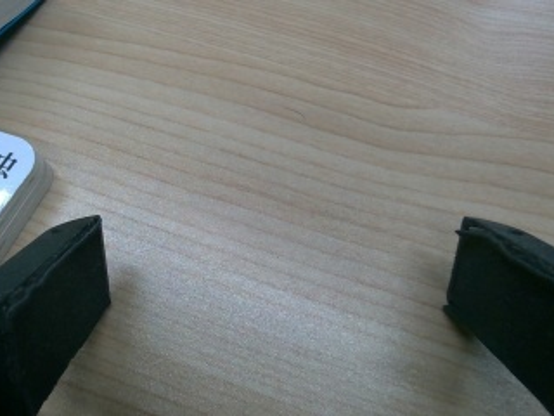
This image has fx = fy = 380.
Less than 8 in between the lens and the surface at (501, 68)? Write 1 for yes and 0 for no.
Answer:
1
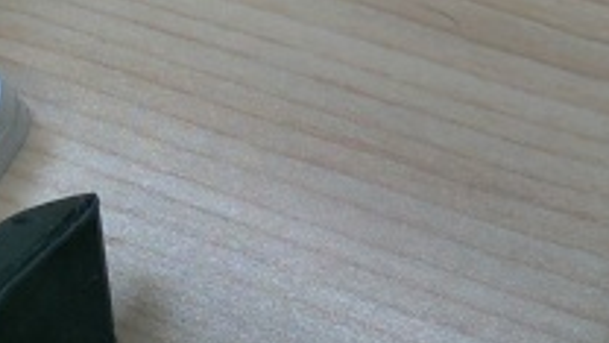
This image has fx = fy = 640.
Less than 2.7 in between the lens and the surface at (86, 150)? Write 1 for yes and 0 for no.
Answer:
0
